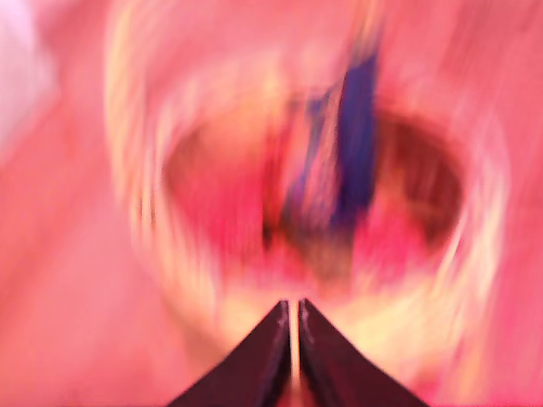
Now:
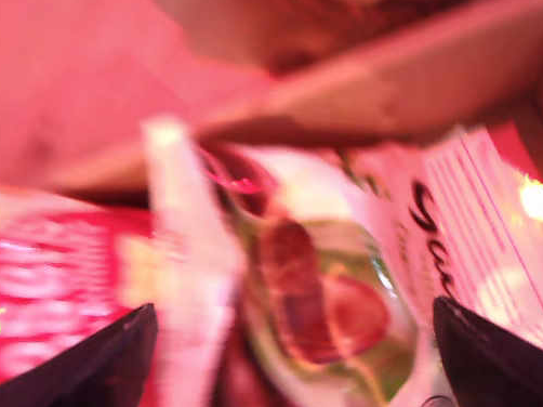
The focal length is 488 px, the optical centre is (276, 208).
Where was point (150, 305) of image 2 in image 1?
on the gripper
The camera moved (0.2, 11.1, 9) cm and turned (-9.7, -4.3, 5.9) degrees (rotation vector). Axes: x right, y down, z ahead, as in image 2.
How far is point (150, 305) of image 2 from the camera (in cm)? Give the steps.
Match in image 1: it moves with the camera, so can't triangulate
Estimated depth ≈ 12.8 cm
